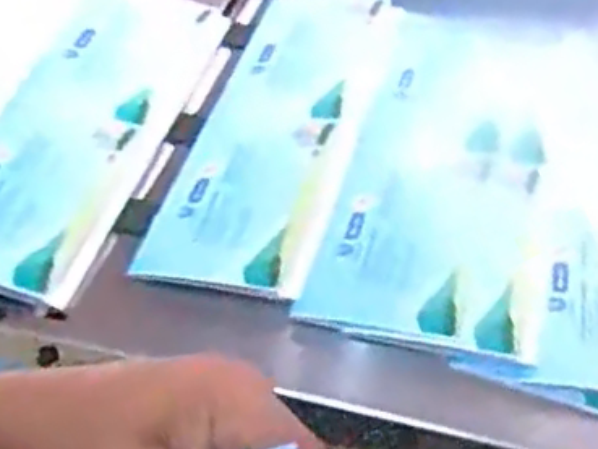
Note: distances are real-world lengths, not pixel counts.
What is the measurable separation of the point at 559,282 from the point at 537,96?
0.517 ft

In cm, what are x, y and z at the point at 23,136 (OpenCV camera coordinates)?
(-19.5, -6.2, 69.6)

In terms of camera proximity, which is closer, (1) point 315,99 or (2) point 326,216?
(2) point 326,216

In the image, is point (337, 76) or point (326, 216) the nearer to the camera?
point (326, 216)

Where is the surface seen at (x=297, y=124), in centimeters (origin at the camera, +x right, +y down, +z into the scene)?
(-0.1, -7.3, 69.6)

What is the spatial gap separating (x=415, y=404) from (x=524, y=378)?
0.069m

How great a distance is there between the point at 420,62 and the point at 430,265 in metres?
0.199

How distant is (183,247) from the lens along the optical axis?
625mm

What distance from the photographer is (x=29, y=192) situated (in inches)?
26.18

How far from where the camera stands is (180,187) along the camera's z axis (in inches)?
26.49

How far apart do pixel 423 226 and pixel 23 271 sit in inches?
10.20

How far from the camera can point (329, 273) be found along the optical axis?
1.972 ft

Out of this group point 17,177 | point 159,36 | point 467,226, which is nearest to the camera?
point 467,226

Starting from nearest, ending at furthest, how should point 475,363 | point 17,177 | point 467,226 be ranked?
point 475,363 < point 467,226 < point 17,177

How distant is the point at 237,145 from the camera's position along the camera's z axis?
700mm

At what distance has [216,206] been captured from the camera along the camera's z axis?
2.134ft

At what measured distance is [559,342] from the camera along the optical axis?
0.556 meters

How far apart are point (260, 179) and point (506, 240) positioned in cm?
17.7

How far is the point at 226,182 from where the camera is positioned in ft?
2.199

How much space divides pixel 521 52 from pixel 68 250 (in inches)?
13.85

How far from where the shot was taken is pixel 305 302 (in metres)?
0.591

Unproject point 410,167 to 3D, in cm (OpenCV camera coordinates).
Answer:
(7.6, -3.9, 65.3)

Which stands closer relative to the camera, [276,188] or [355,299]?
[355,299]
